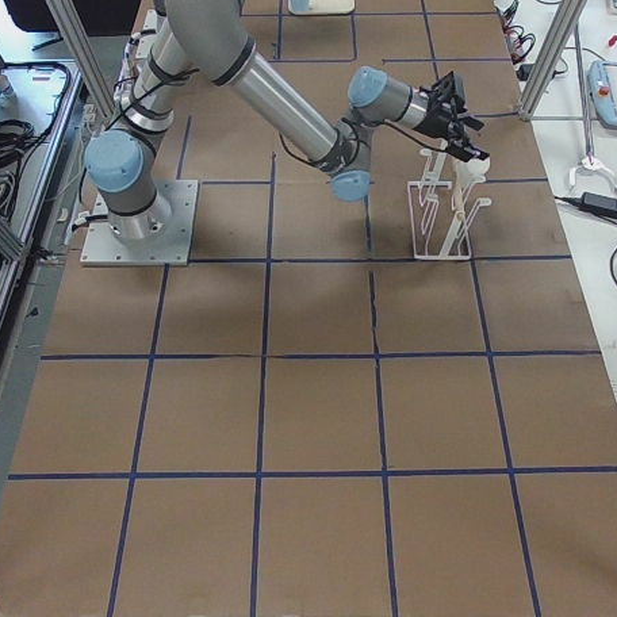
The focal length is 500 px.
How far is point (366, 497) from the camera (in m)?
0.924
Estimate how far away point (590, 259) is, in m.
1.264
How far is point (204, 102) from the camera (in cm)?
145.2
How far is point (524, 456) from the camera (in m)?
0.954
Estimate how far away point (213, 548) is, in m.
0.886
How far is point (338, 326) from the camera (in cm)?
109.7
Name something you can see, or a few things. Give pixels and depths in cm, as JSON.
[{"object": "white wire cup rack", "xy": [439, 230], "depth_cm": 121.2}, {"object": "black power adapter", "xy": [601, 203], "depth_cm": 132.5}, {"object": "cream serving tray", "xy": [325, 0], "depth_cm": 168.7}]
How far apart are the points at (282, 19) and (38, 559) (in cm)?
160.0
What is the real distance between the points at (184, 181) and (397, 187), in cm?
54.8
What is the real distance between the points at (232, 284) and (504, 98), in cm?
96.0
